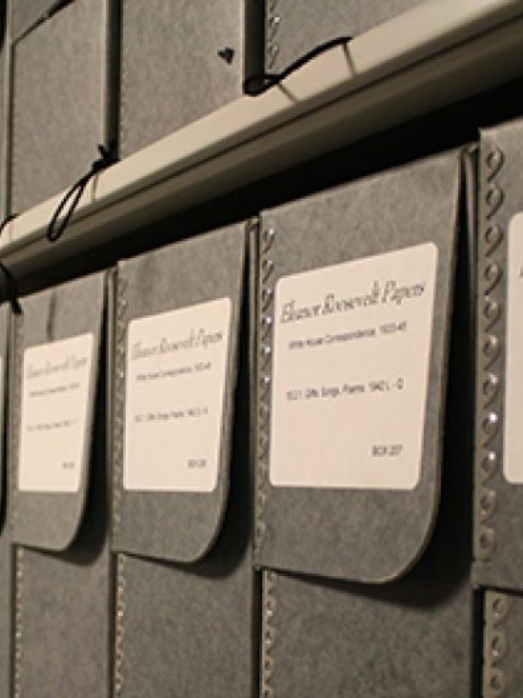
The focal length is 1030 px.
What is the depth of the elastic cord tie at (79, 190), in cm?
78.5
